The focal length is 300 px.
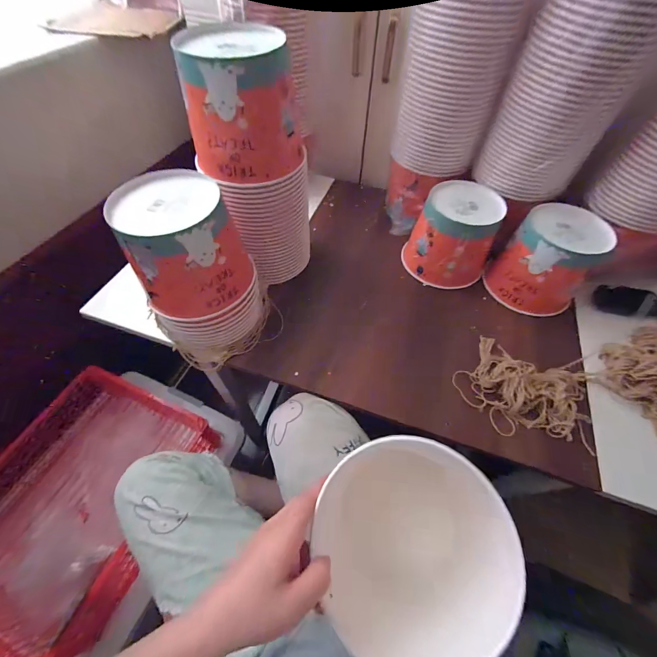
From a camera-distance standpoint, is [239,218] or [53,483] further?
[53,483]

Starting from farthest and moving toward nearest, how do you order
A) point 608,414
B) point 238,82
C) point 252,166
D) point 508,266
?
point 608,414 → point 508,266 → point 252,166 → point 238,82

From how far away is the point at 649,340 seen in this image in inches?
21.12

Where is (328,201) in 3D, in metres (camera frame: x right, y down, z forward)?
(0.001, -0.317, 0.760)

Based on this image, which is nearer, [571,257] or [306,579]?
[306,579]

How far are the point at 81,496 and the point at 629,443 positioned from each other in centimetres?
139.9

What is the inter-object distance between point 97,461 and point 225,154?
32.15 inches

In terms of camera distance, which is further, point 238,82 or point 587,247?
point 587,247

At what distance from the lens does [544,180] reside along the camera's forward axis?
1.632ft

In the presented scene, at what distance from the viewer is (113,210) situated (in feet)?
1.211

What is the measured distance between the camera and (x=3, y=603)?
580mm

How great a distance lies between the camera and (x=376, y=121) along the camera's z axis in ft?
2.333

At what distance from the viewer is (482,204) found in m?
0.537

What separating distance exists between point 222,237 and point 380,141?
21.70 inches

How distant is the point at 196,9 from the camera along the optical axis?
755mm

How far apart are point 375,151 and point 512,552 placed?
811 millimetres

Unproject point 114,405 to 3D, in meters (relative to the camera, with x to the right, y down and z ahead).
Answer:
(-0.581, 0.209, 0.824)

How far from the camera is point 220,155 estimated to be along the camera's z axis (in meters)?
0.407

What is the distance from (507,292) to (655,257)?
27.0 cm

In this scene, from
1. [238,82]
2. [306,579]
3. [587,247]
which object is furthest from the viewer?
[587,247]

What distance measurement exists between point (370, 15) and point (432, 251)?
0.461m

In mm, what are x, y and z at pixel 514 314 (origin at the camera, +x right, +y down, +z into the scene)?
(353, -27, 577)

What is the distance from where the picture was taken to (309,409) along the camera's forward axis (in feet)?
1.423
